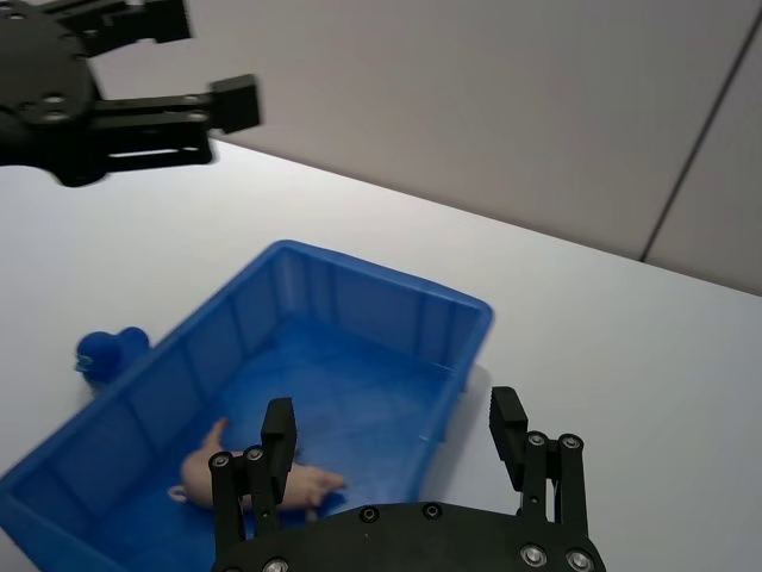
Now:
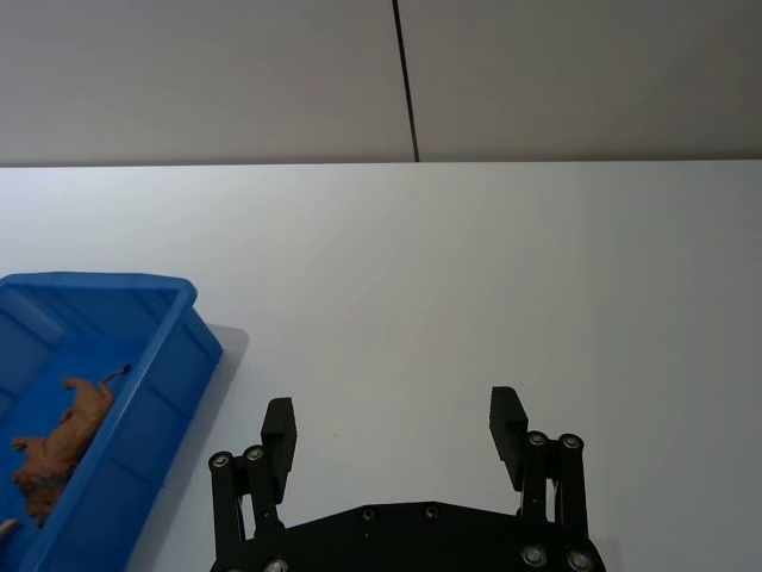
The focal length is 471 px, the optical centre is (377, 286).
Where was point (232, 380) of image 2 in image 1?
[478, 414]
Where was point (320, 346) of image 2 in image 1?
[570, 409]
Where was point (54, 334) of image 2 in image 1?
[287, 307]
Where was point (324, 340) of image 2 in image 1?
[573, 404]
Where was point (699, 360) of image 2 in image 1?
out of view
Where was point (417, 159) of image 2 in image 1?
[643, 258]
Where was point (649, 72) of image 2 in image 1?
out of view
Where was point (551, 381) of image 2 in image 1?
out of view
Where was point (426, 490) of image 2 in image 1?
out of view
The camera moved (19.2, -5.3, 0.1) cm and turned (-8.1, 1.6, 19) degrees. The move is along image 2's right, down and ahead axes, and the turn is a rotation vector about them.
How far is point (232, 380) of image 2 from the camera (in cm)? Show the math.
In image 1: (478, 414)
Lens distortion: small
Without the rotation = (478, 414) rotated by (8.1, -1.6, -19) degrees = (487, 309)
Parallax in x = 487 - 232 = 255 px
Pixels from centre = 487 - 377 = 110 px
Depth = (focal length * move right - pixels from centre * move ahead) / parallax = (471 * 19.2 - 110 * 0.1) / 255 = (9043.2 - 11) / 255 = 9032.2 / 255 = 35.4 cm
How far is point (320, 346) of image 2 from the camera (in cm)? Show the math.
In image 1: (570, 409)
Lens distortion: small
Without the rotation = (570, 409) rotated by (8.1, -1.6, -19) degrees = (570, 275)
Parallax in x = 570 - 320 = 250 px
Pixels from centre = 570 - 377 = 193 px
Depth = (focal length * move right - pixels from centre * move ahead) / parallax = (471 * 19.2 - 193 * 0.1) / 250 = (9043.2 - 19.3) / 250 = 9023.9 / 250 = 36.1 cm
